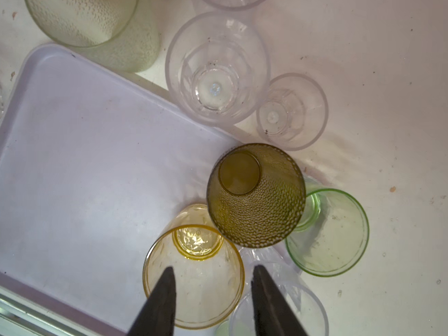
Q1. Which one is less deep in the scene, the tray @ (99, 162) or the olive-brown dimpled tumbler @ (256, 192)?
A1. The olive-brown dimpled tumbler.

